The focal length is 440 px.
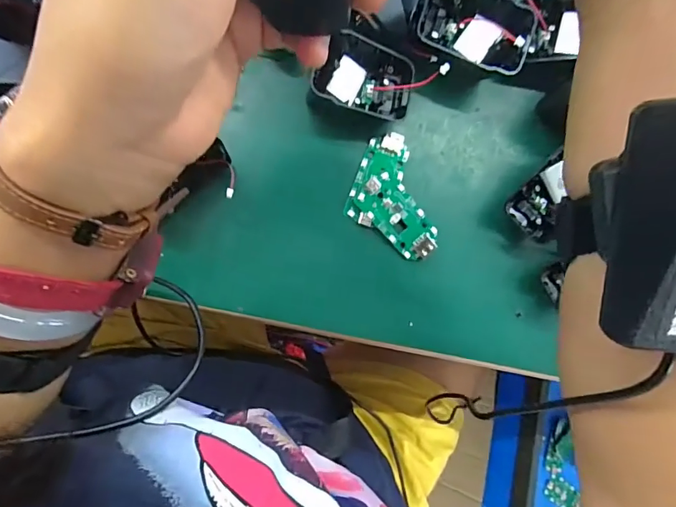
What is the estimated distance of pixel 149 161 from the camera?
129 millimetres

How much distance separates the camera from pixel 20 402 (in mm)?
197

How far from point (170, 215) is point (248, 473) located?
181mm

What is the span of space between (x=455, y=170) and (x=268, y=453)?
0.747 feet

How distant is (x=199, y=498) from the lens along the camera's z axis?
0.144 meters

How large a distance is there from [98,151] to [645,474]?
221 millimetres

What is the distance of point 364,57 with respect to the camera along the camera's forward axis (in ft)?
0.972

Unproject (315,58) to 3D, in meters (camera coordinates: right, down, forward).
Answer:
(-0.008, -0.067, 0.154)

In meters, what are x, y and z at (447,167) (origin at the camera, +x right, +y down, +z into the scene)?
(0.076, -0.060, 0.320)

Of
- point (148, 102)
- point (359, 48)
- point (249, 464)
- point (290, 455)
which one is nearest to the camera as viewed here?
point (148, 102)

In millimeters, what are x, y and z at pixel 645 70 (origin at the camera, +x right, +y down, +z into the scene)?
(94, -56, 144)

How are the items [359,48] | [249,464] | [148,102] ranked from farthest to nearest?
[359,48]
[249,464]
[148,102]

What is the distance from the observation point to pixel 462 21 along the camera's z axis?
0.989 ft

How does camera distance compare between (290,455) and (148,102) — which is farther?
(290,455)

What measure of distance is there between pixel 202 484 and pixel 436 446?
0.376m

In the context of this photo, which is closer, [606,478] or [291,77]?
[606,478]

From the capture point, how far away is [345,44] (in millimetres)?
289

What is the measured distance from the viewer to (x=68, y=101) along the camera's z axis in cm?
10.7

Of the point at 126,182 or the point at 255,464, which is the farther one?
the point at 255,464

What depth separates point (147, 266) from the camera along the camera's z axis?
0.172 metres

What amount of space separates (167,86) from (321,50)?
6.2 cm

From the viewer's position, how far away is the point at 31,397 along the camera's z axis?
202 millimetres

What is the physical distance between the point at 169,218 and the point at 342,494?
0.653 feet
